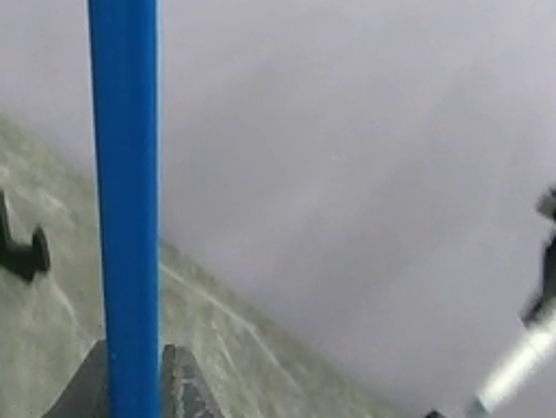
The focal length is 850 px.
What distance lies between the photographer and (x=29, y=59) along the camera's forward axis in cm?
69.6

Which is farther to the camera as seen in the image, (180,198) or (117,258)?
(180,198)

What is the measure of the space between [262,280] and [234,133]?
13.1cm

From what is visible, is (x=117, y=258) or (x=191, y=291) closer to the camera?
(x=117, y=258)

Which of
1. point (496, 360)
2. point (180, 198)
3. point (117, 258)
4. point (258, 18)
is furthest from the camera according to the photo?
point (496, 360)

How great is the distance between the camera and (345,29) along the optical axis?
2.210 ft

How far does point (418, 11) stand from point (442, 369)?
329mm

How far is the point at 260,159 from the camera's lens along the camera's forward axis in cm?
72.0

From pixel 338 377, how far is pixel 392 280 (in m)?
0.099

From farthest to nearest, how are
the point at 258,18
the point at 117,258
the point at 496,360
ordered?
the point at 496,360, the point at 258,18, the point at 117,258

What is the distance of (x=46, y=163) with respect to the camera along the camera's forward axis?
66.4 cm

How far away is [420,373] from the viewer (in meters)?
0.802

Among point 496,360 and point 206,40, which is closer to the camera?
point 206,40

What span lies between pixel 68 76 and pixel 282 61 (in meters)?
0.178

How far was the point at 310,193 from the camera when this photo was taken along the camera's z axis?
0.731 meters

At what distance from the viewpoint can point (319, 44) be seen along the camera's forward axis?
67.9cm

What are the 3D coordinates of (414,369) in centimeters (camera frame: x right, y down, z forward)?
(12.6, 15.0, 80.1)

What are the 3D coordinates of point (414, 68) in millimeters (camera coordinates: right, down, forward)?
(104, -109, 684)

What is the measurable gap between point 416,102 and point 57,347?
34.9 centimetres

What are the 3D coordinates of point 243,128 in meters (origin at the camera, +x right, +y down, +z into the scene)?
(-0.030, -0.066, 0.709)

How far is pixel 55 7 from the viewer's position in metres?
0.678

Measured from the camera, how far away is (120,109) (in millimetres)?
75
